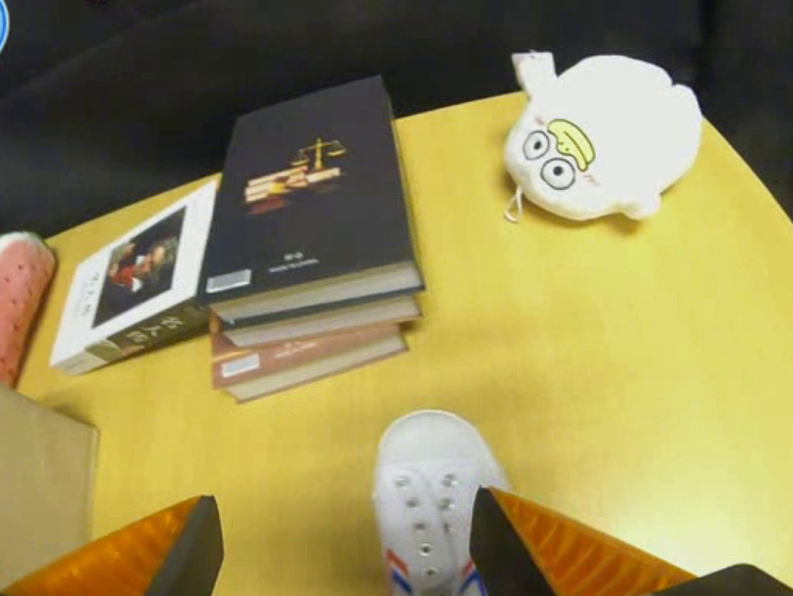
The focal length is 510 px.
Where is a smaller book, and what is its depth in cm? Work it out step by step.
Pixel: (252, 372)
Edge pixels: (211, 364), (375, 361)
Span in the image = √((375 − 211)² + (364 − 361)²) = 164 px
Real span ≈ 14.0 cm
Distance = focal length × real span ÷ span in the image = 510 × 14.0 ÷ 164 = 43.5 cm
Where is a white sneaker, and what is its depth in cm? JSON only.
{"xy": [437, 462], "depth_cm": 29.8}
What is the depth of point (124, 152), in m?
0.742
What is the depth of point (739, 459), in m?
0.253
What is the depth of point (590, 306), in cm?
37.4
